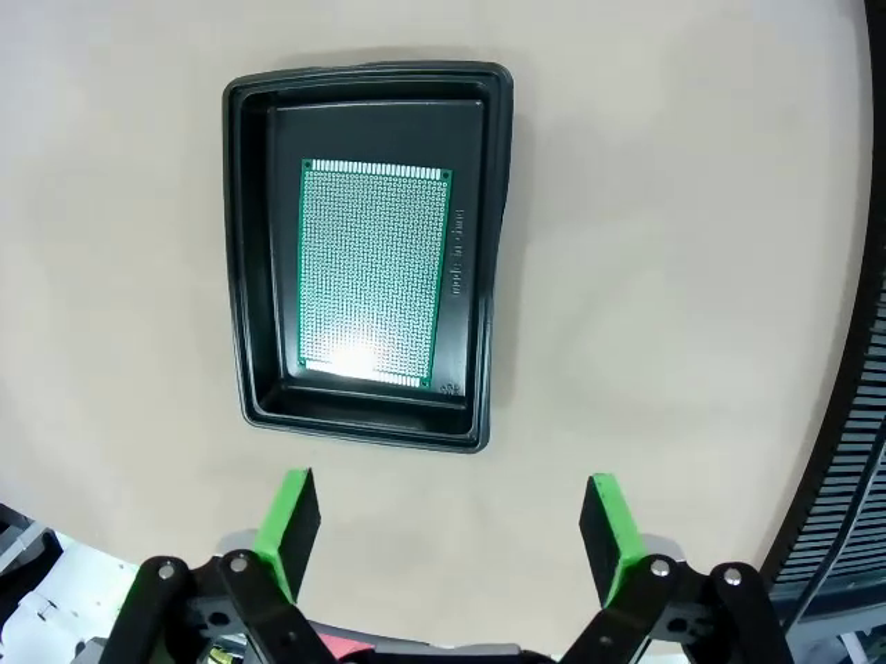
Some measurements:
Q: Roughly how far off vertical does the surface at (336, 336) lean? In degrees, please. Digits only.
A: 89
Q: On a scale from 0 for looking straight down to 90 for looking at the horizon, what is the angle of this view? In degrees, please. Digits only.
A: 20
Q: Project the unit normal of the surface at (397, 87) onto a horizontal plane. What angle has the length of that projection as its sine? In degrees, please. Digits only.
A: 76
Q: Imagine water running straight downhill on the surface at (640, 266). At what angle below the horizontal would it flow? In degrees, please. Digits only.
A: 0
